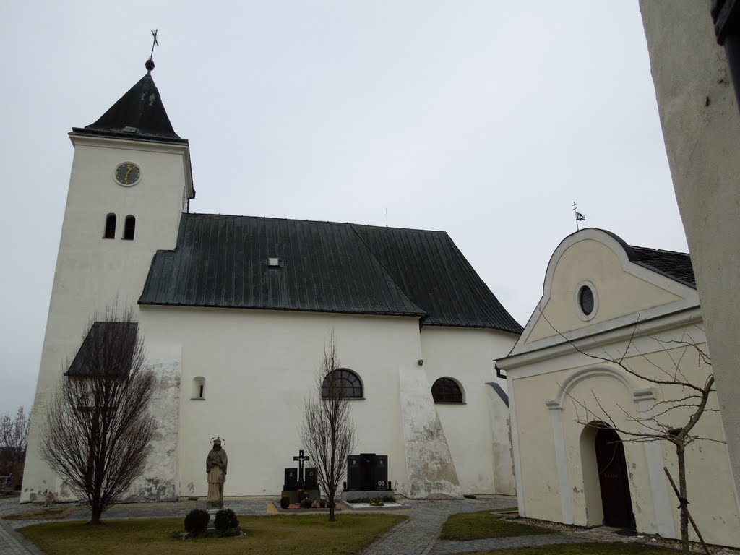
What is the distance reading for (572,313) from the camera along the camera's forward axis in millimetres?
12828

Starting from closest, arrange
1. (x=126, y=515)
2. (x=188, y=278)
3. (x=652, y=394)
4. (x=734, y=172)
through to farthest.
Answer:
(x=734, y=172) < (x=652, y=394) < (x=126, y=515) < (x=188, y=278)

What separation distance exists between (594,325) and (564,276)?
152 centimetres

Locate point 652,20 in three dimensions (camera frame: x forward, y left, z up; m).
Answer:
(3.16, -1.62, 1.47)

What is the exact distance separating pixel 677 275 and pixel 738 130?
377 inches

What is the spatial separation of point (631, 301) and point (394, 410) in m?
11.6

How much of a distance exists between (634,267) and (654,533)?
5.13 meters

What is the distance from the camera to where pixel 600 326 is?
38.9 feet

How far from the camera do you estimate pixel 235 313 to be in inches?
824

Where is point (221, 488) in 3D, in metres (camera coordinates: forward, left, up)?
(14.78, 3.97, -5.66)

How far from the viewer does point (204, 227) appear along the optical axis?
24.6 meters

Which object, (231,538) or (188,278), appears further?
(188,278)

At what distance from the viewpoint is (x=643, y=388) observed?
10.8 metres

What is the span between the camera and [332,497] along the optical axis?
14.3 m

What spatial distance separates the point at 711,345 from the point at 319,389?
728 inches

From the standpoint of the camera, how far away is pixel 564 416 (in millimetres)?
12812

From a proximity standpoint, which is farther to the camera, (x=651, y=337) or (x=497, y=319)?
(x=497, y=319)

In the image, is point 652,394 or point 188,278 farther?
point 188,278

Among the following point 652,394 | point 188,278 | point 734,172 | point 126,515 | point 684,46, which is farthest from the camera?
point 188,278

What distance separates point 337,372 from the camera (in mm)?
21141

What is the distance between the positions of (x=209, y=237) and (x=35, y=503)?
11.7m

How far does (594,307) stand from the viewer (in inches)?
481

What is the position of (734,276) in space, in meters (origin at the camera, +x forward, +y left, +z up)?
(2.40, -1.58, 0.00)
